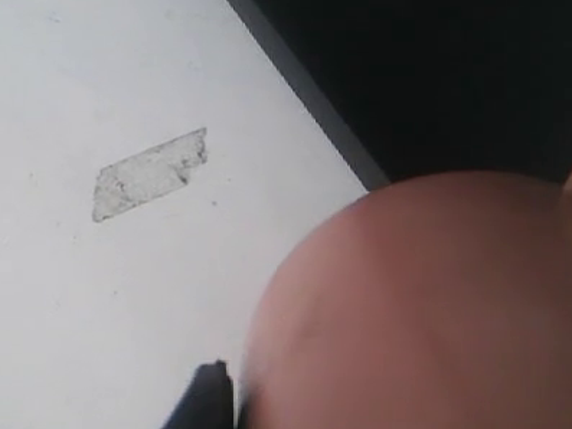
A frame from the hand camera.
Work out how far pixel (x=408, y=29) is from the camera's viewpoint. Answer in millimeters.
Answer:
279 millimeters
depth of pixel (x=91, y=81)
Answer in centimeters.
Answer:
28.0 centimeters
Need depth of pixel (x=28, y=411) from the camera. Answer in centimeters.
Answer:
22.9 centimeters
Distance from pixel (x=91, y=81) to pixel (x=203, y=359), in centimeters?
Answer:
12.1 centimeters
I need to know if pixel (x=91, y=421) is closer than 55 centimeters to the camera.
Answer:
Yep
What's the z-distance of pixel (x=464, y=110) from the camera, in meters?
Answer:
0.266 meters
